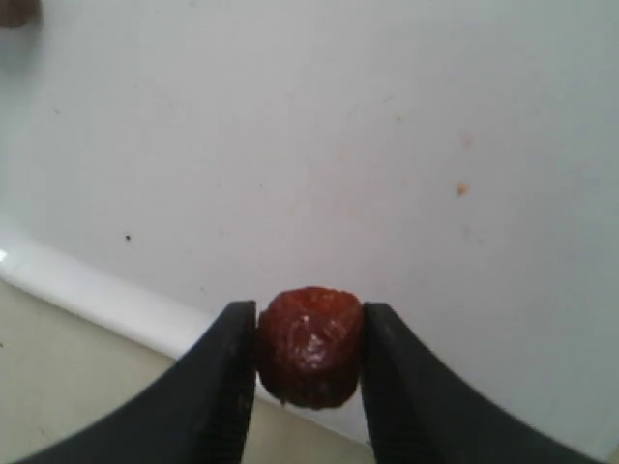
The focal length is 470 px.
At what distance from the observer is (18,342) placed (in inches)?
9.08

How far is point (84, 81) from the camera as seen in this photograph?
0.168 meters

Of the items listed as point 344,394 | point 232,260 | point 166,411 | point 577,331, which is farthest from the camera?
point 232,260

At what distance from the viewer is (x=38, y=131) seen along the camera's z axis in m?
0.182

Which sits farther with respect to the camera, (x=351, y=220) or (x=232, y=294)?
(x=232, y=294)

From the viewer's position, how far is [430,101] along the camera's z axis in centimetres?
13.8

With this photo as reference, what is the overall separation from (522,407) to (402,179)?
9.1 cm

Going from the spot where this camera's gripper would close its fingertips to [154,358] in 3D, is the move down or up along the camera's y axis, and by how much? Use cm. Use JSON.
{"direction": "down", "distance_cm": 3.2}

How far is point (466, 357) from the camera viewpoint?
16.6 centimetres

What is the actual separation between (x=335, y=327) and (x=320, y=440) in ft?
0.371

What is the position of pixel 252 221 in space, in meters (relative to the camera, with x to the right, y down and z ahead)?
(-0.020, 0.004, 0.170)

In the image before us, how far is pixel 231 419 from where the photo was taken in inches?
3.70

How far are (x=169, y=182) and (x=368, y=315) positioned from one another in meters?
0.096

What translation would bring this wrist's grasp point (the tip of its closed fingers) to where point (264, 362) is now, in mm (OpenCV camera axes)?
(-11, 2, -13)

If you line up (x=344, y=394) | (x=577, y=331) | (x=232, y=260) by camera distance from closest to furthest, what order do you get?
(x=344, y=394)
(x=577, y=331)
(x=232, y=260)

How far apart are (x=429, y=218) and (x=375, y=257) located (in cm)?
2.3

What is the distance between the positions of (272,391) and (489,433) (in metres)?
0.052

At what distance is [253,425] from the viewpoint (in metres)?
0.204

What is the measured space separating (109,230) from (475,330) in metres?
0.141

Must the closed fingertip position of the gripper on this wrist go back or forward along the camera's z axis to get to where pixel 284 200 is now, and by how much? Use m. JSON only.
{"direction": "forward", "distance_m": 0.044}

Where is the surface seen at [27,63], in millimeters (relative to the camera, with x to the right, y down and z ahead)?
(-100, -53, 172)

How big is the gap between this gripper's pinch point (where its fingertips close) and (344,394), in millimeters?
19

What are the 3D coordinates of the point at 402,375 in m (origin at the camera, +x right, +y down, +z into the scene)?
(0.017, 0.029, 0.084)

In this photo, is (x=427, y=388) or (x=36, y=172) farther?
(x=36, y=172)

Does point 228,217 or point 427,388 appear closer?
point 427,388

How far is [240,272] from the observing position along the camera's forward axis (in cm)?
17.9

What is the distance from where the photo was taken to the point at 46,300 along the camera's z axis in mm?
207
